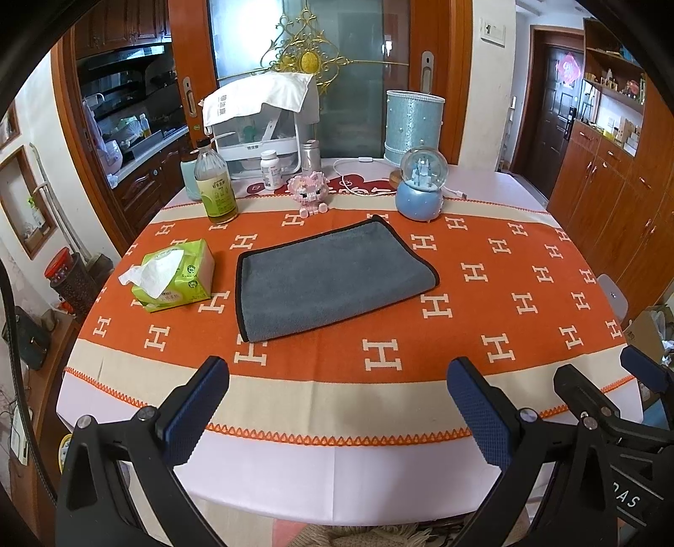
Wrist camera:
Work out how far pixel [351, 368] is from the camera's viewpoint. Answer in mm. 311
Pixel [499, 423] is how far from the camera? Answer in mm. 64
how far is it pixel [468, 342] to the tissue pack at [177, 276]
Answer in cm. 44.0
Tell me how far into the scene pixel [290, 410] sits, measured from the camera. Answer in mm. 276
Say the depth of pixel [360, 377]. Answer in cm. 30.2
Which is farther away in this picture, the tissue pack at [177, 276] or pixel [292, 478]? tissue pack at [177, 276]
